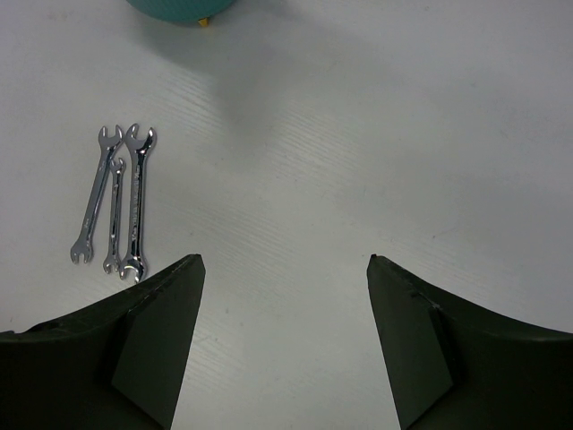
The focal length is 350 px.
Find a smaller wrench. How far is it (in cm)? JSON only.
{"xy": [118, 166], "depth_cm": 33.5}
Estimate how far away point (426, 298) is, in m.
0.09
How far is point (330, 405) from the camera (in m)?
0.29
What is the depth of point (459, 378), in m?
0.07
